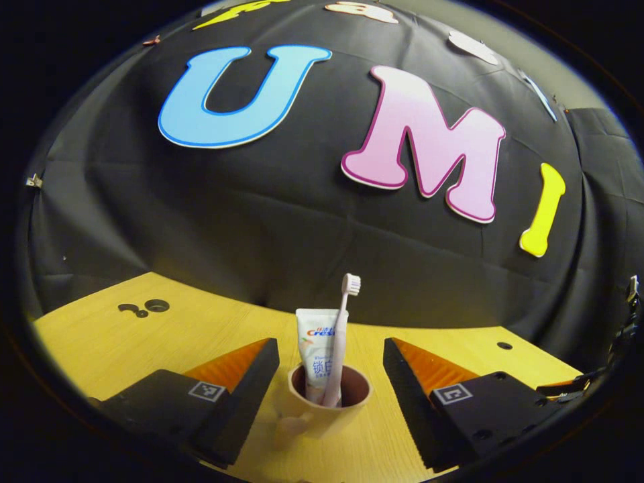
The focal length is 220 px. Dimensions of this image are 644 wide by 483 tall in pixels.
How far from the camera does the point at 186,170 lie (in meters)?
0.33

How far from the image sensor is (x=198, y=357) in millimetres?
227

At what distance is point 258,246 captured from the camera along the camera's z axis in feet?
1.27

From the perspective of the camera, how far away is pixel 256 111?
30.1cm

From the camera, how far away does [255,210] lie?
0.36 metres

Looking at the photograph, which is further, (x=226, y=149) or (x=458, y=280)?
(x=458, y=280)

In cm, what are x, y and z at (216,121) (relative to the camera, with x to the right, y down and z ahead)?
(-19.6, -24.8, 30.0)

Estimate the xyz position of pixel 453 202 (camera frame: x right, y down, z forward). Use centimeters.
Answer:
(25.0, -8.7, 35.0)

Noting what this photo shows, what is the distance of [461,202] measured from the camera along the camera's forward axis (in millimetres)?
351

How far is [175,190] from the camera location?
34.4 cm

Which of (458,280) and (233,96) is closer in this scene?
(233,96)

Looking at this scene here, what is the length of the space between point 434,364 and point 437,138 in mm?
408

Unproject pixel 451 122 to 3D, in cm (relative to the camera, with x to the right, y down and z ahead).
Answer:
(25.4, -27.4, 30.7)

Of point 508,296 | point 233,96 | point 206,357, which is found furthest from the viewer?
point 508,296

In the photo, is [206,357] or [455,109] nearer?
[206,357]

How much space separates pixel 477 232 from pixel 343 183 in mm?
310

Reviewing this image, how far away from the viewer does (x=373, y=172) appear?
0.34 meters

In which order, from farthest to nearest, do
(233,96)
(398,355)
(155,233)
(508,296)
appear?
(508,296) > (155,233) > (233,96) > (398,355)

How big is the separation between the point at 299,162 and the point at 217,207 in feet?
0.57

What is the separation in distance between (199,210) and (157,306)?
0.23m

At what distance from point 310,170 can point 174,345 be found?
386 millimetres

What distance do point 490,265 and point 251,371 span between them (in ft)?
1.76

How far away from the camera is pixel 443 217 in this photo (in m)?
0.36
